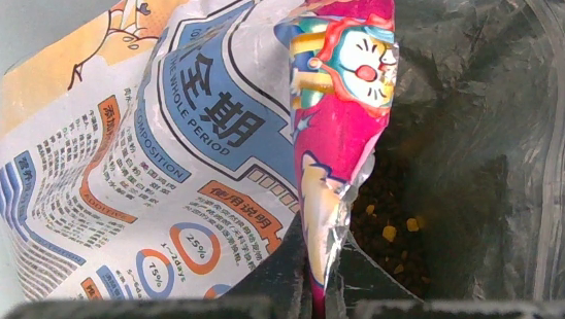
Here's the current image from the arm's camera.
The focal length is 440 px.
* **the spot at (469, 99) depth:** 9.1 inches
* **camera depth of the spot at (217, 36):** 5.6 inches
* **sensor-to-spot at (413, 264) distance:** 12.8 inches
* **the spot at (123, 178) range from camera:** 6.8 inches
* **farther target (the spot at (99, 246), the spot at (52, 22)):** the spot at (52, 22)
